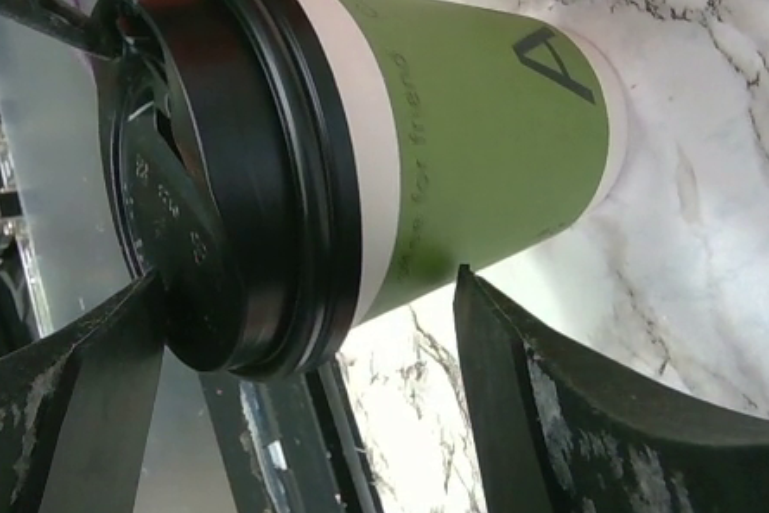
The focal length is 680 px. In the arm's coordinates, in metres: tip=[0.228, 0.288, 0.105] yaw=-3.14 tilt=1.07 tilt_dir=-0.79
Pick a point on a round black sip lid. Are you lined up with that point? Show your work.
Round black sip lid: pixel (227, 149)
Where the gripper would land, going straight down: (310, 293)
Error right in the picture: about 0.023 m (measured in the arm's xy plane; from this camera angle, the point appears left of the landing spot)
Error up in the picture: about 0.036 m
Picture right, in the arm's axes = (cos(yaw), sin(yaw)) = (cos(-3.14), sin(-3.14)) = (-1.000, -0.002)
Picture up, in the arm's axes = (-sin(yaw), cos(yaw)) = (0.002, -1.000)
Move = error right * picture right + error up * picture up = 0.023 * (-1.000, -0.002) + 0.036 * (0.002, -1.000) = (-0.023, -0.036) m
Goal = tip + move = (0.228, 0.288) + (-0.023, -0.036) = (0.205, 0.252) m
Distance to move = sqrt((-0.023)^2 + (-0.036)^2) = 0.043 m
Lined up (within 0.02 m)? 0.043 >= 0.02, so no
